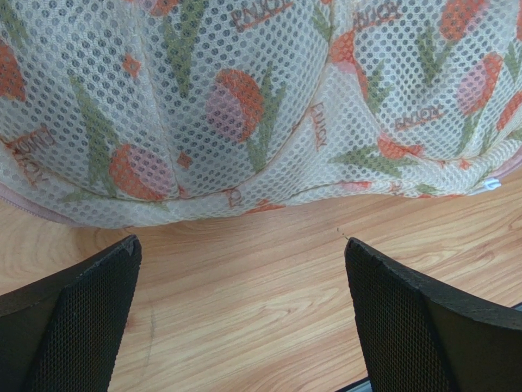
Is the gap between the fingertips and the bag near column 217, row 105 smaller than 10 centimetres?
Yes
